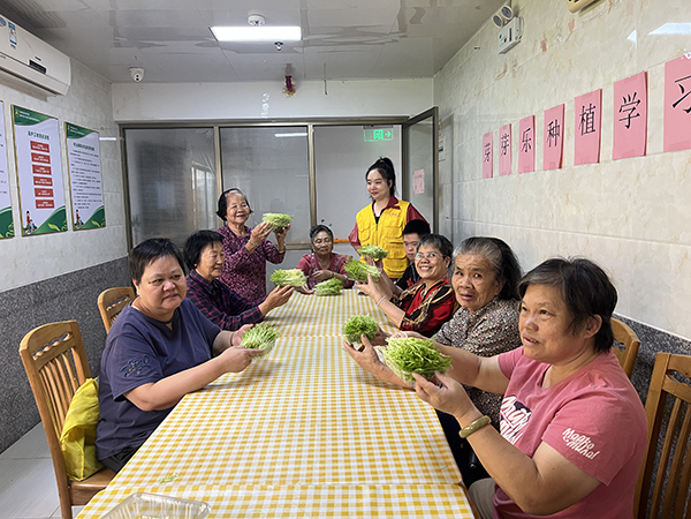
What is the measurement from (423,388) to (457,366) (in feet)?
1.81

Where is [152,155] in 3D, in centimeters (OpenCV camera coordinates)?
(-226, -122, 535)

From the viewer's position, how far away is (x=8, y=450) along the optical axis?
3057 mm

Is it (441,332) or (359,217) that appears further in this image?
(359,217)

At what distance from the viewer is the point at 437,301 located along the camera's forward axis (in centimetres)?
231

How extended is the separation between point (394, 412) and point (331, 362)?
516 mm

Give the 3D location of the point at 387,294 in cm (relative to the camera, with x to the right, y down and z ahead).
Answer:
(29, 24, 315)

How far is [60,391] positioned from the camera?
189 centimetres

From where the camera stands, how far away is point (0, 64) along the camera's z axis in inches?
116

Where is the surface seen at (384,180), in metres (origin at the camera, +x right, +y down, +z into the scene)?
(0.35, -0.71, 4.09)

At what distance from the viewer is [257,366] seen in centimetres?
191

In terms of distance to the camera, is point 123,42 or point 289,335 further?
point 123,42

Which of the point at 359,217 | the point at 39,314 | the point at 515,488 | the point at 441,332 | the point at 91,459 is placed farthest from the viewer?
the point at 359,217

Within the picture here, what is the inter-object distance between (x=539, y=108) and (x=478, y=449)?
229 cm

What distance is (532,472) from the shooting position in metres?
1.02

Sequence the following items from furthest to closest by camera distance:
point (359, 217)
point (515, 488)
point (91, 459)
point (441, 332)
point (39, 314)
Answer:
point (359, 217), point (39, 314), point (441, 332), point (91, 459), point (515, 488)

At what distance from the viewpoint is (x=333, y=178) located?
577 centimetres

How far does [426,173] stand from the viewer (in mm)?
4871

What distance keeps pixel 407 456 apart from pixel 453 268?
1008mm

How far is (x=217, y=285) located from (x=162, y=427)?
4.50 feet

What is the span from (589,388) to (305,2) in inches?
116

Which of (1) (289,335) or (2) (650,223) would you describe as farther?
(1) (289,335)

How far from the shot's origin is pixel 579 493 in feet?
3.31
